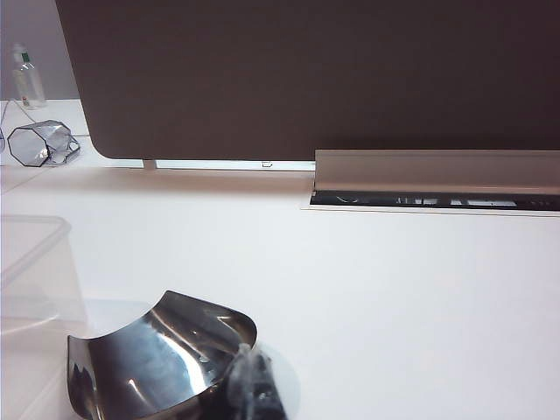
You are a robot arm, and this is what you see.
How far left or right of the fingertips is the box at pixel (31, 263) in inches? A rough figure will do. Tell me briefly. 7 inches to the left.
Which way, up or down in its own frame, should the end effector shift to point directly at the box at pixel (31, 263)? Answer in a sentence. Shift down.
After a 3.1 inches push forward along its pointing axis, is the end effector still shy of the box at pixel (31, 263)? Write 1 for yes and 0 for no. 1
